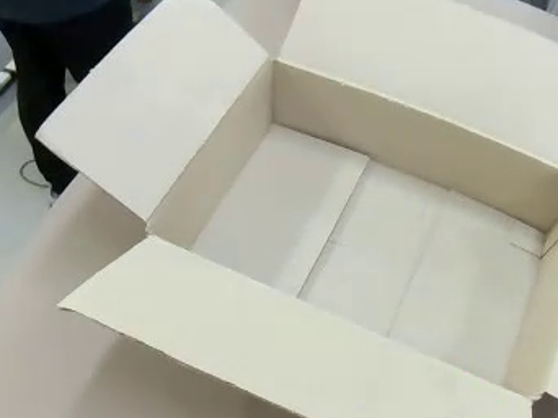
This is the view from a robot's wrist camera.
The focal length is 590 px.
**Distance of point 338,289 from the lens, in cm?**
57.7 cm

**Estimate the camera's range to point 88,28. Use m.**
1.088 m

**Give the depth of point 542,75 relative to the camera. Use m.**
0.569 m

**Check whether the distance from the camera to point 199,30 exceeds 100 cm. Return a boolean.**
False

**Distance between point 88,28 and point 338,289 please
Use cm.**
79.8 cm

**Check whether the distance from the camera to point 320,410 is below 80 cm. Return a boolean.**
True

